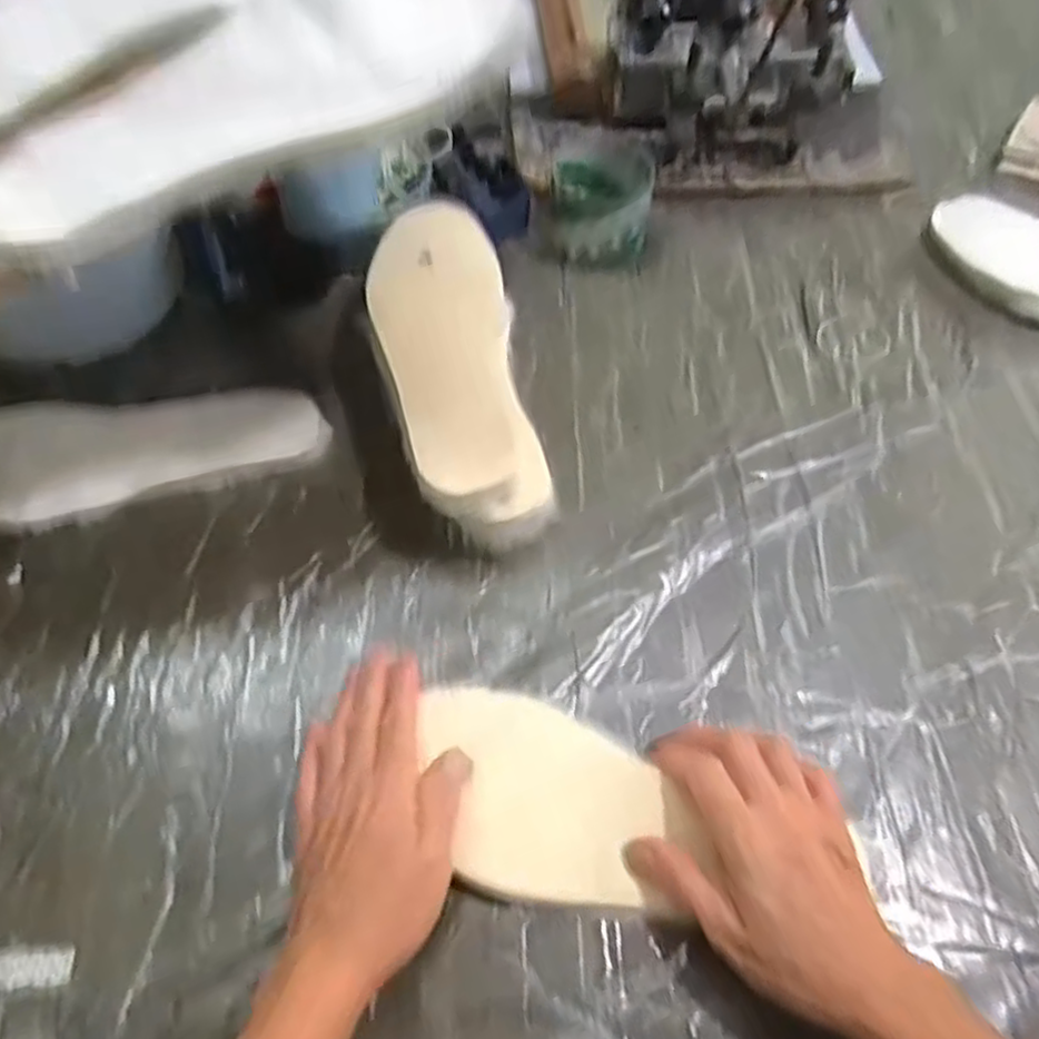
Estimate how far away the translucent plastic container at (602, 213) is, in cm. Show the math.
Endpoints: (602, 149), (602, 265)
Physical size ≈ 9.3 cm
Apparent size = 265 - 149 = 116 px
Focal length ≈ 810 px
Depth = focal length * physical size / apparent size = 810 * 9.3 / 116 = 64.9 cm
